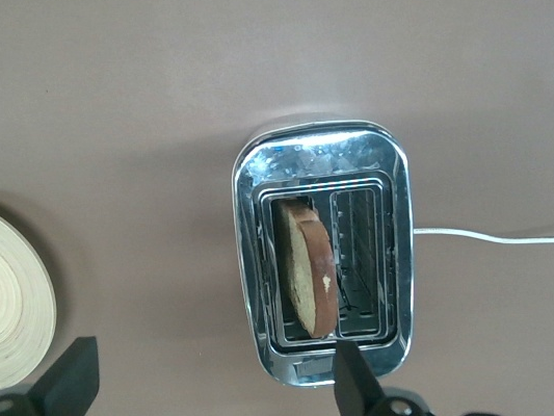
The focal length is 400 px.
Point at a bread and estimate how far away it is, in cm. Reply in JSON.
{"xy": [306, 265], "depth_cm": 31.7}
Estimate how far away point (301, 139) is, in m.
0.334
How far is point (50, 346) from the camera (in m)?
0.604
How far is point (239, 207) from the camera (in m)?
0.353
